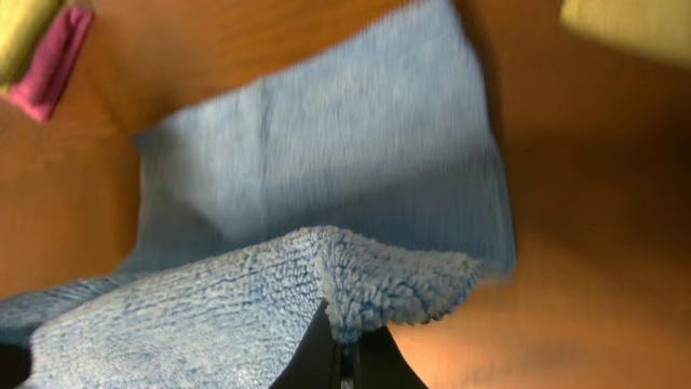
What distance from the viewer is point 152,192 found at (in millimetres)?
307

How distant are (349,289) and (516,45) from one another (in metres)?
0.154

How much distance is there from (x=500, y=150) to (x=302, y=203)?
119mm

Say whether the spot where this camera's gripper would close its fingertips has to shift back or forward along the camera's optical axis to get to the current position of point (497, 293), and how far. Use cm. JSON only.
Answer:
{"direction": "forward", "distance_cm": 6.6}

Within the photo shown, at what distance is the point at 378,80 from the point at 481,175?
0.083m

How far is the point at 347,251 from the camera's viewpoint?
0.105 meters

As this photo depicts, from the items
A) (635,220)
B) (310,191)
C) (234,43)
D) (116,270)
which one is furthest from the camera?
(116,270)

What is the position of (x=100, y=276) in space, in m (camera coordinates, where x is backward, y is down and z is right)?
(-0.331, 0.079, -0.230)

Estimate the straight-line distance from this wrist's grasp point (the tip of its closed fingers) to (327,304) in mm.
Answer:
13

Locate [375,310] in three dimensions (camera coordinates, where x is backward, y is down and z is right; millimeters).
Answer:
(-80, 27, 8)

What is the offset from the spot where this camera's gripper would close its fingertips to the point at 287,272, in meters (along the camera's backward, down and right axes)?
(-0.036, -0.005, -0.020)

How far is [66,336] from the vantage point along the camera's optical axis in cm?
17.9

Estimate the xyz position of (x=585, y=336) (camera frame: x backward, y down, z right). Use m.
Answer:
(-0.142, 0.059, 0.099)

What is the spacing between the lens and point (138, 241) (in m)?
0.307

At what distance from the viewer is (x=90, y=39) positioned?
0.418m

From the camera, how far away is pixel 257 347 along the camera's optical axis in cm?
14.7

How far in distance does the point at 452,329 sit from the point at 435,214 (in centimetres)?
5.6

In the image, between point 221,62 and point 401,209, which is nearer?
point 401,209

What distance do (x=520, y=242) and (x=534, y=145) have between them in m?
0.045

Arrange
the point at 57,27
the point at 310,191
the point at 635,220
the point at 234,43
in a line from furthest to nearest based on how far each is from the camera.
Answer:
1. the point at 57,27
2. the point at 234,43
3. the point at 310,191
4. the point at 635,220

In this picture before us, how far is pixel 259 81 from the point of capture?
0.852ft

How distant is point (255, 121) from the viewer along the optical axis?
256mm

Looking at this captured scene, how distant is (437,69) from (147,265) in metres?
0.273

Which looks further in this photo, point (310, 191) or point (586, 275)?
point (310, 191)

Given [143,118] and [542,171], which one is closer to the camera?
[542,171]

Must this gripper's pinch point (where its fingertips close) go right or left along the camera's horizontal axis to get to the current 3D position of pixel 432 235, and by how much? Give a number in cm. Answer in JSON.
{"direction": "right", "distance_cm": 4.6}

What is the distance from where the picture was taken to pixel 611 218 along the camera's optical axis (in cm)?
14.3
